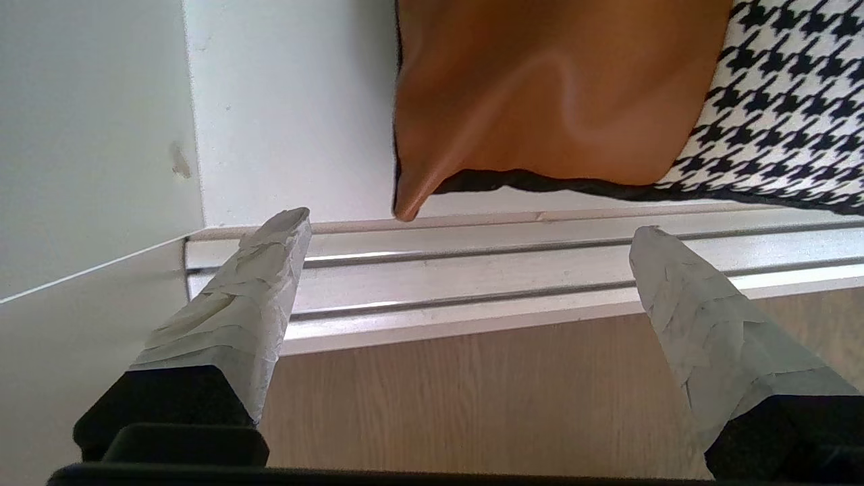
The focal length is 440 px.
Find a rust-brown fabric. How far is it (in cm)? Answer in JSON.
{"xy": [553, 86], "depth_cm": 24.9}
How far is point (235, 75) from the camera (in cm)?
30.1
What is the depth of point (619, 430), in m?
0.518
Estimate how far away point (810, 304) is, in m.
0.565
